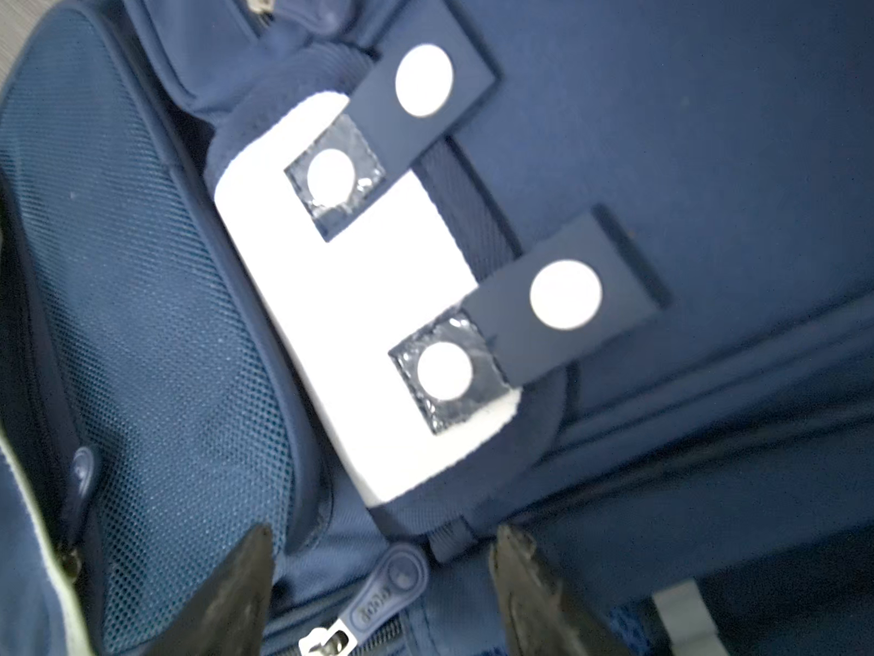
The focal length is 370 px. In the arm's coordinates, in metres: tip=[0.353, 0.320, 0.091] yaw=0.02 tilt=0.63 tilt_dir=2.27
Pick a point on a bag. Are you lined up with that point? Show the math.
Bag: pixel (363, 276)
Where the gripper would land if lowered vertically: (406, 513)
Error right in the image ~ -0.012 m
Error up in the image ~ 0.065 m
Image right, in the arm's axes = (cos(yaw), sin(yaw)) = (cos(0.02), sin(0.02)) = (1.000, 0.020)
Image up, in the arm's axes = (-sin(yaw), cos(yaw)) = (-0.020, 1.000)
Move = error right * image right + error up * image up = -0.012 * (1.000, 0.020) + 0.065 * (-0.020, 1.000) = (-0.013, 0.065) m
Target = tip + move = (0.353, 0.320) + (-0.013, 0.065) = (0.340, 0.385) m
Length of the move = sqrt((-0.013)**2 + 0.065**2) = 0.066 m
Lined up (within 0.02 m)? 0.066 >= 0.02, so no
